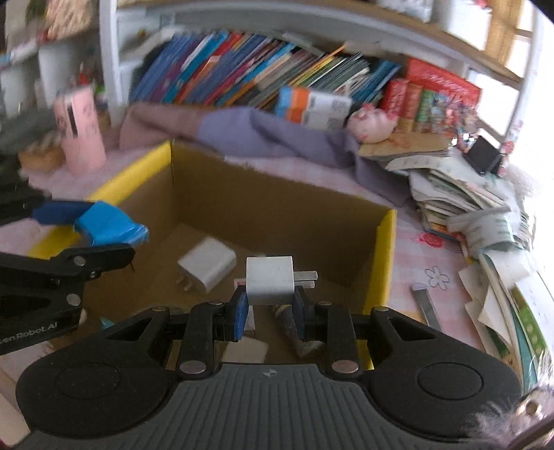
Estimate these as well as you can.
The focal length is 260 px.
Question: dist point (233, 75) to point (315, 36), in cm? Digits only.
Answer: 26.8

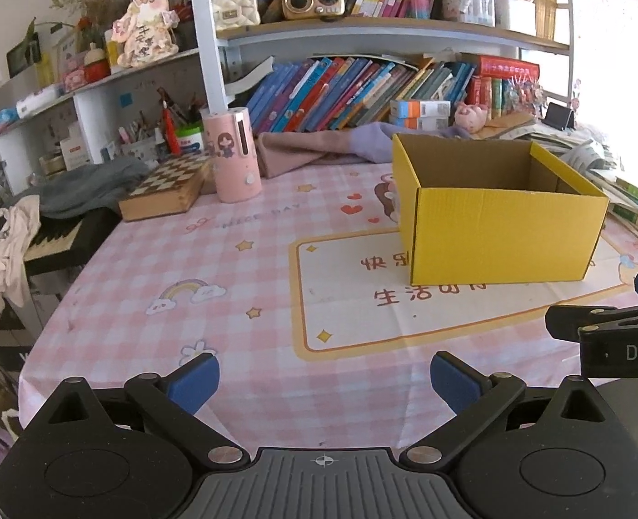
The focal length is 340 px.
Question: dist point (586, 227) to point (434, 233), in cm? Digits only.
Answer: 19.4

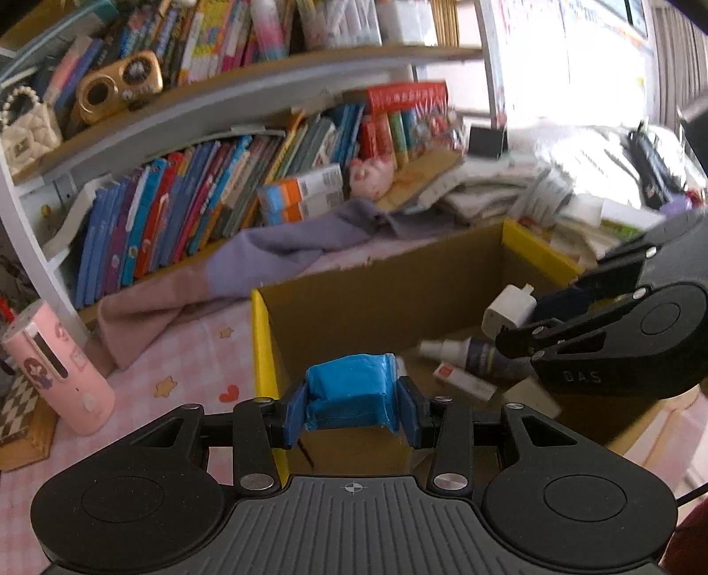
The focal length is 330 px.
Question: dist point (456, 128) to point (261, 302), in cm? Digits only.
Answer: 60.5

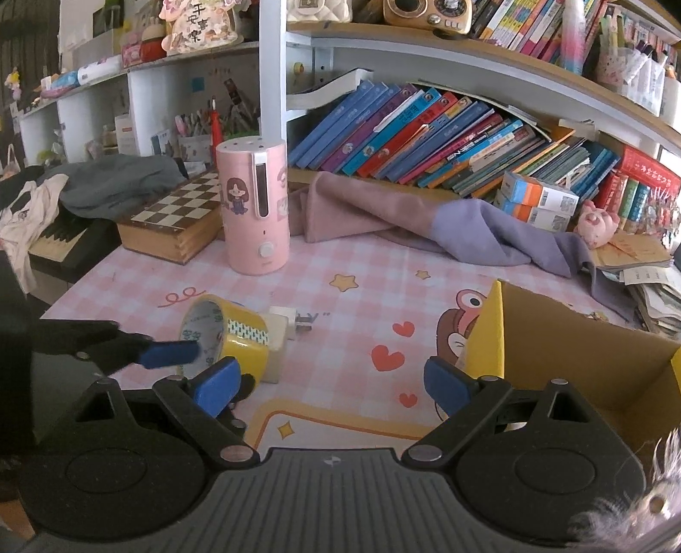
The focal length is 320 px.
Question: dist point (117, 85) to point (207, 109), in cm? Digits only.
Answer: 46.3

